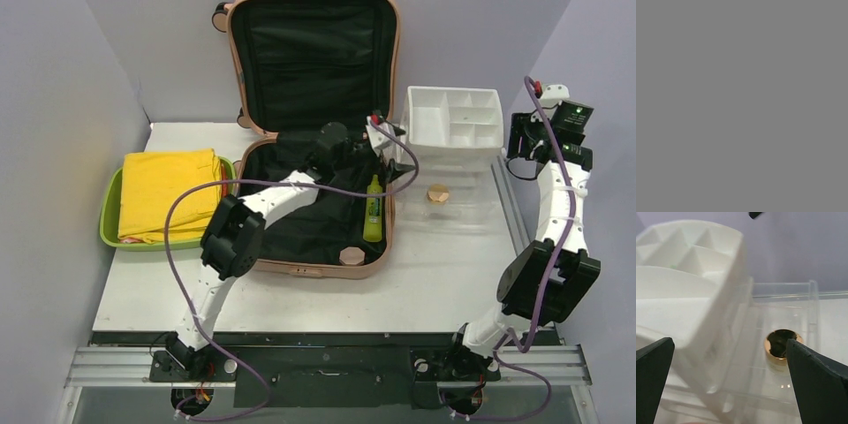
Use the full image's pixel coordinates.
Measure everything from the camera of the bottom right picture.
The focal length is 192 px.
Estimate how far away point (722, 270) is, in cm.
28.5
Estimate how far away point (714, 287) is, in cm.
23.9
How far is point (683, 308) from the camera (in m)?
0.251
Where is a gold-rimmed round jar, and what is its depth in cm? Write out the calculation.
Pixel: (780, 343)
Opposite edges: (771, 369), (788, 330)
Size in the image = sqrt((788 - 771)^2 + (369 - 330)^2) = 43 px
Real size ≈ 6.5 cm
Distance from the camera = focal length * real size / size in the image = 192 * 6.5 / 43 = 29.0 cm
